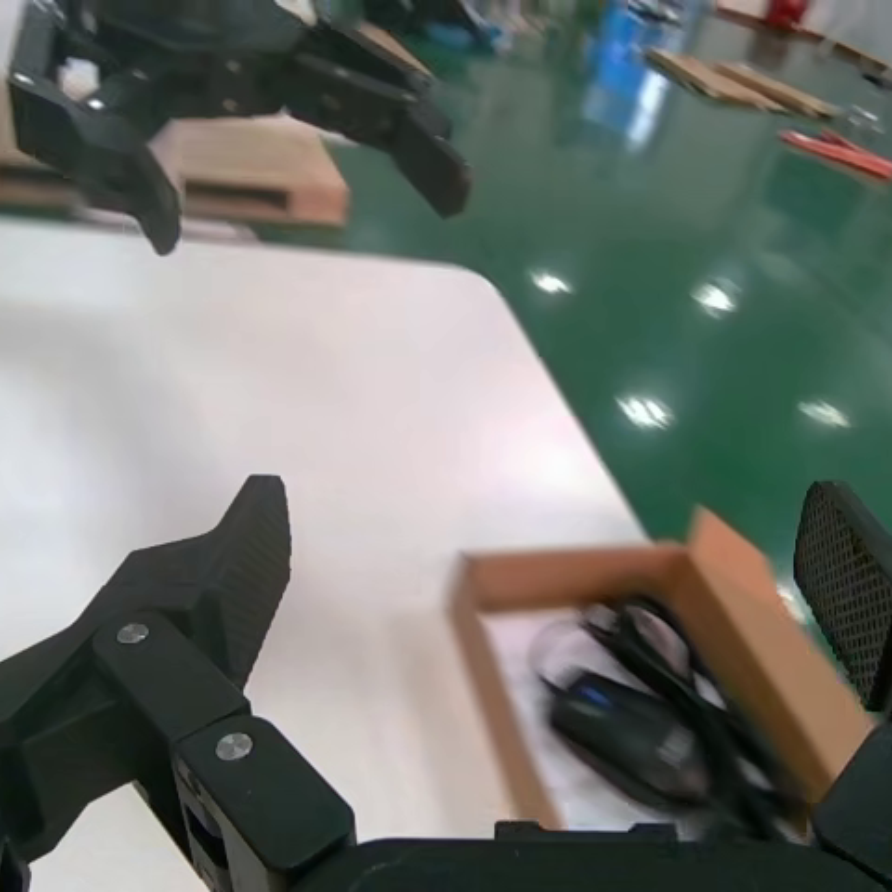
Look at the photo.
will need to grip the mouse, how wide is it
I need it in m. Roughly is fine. 0.06 m.
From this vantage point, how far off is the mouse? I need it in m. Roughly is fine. 0.49 m.
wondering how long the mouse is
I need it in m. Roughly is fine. 0.11 m.
